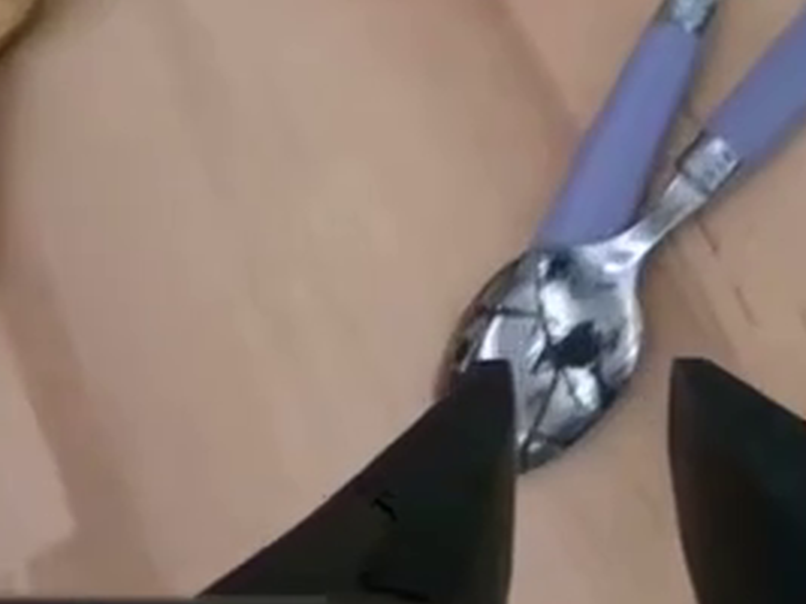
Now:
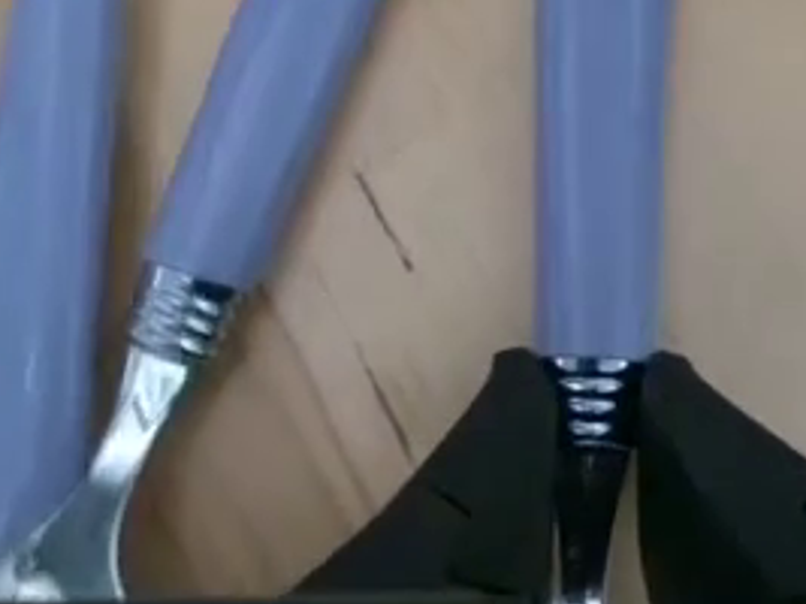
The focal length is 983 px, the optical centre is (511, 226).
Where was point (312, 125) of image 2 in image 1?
[664, 119]
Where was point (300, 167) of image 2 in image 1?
[657, 142]
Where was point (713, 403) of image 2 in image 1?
on the gripper
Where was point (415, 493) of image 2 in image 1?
on the gripper
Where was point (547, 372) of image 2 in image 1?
on the gripper
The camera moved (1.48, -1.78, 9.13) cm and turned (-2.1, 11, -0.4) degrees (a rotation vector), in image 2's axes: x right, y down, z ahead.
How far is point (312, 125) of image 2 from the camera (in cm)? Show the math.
Match in image 1: (664, 119)
Lens distortion: small
With the camera's turn undone = (664, 119) rotated by (2.1, -11, 0.4) degrees = (475, 84)
Disparity in x = 475 - 312 = 163 px
Pixels from centre = 475 - 511 = -36 px
Depth = (focal length · move right - pixels from centre · move ahead) / disparity = (983 · 1.48 - (-36) · 9.13) / 163 = (1454.84 - (-328.68)) / 163 = 1783.52 / 163 = 10.9 cm
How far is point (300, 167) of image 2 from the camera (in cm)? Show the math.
Match in image 1: (657, 142)
Lens distortion: small
With the camera's turn undone = (657, 142) rotated by (2.1, -11, 0.4) degrees = (468, 107)
Disparity in x = 468 - 300 = 168 px
Pixels from centre = 468 - 511 = -43 px
Depth = (focal length · move right - pixels from centre · move ahead) / disparity = (983 · 1.48 - (-43) · 9.13) / 168 = (1454.84 - (-392.59)) / 168 = 1847.43 / 168 = 11.0 cm
